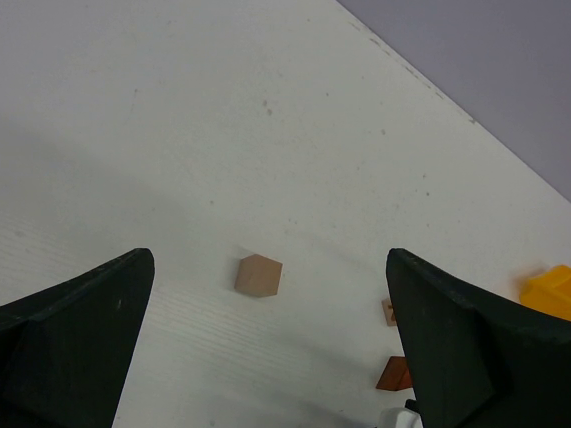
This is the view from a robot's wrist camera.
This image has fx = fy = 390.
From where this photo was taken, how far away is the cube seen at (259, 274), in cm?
35.9
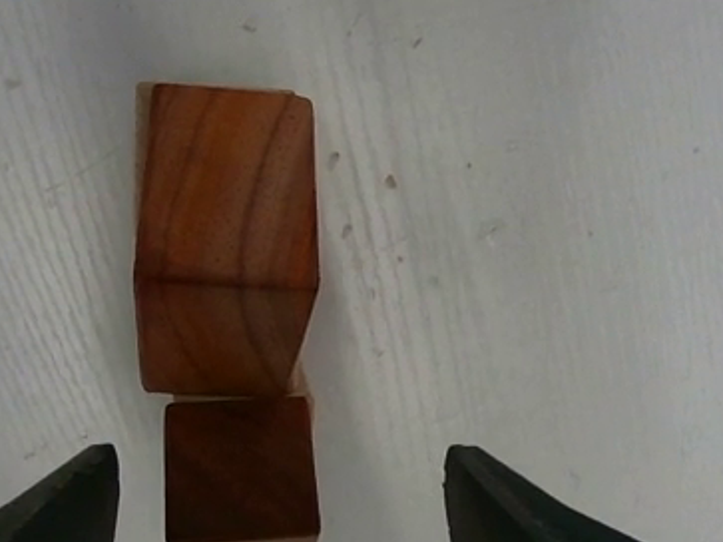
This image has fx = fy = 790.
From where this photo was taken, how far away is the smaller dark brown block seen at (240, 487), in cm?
15.7
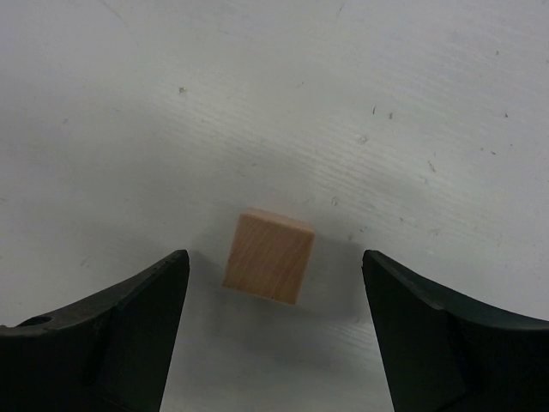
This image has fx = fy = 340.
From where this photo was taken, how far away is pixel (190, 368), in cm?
16.5
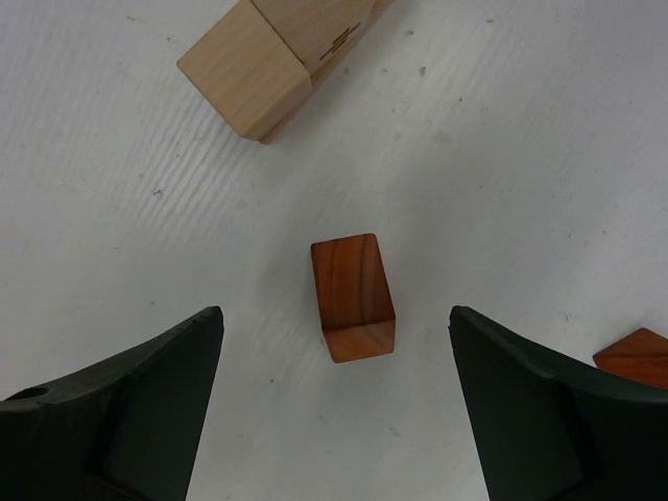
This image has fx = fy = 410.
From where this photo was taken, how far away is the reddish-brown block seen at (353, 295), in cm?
16.8
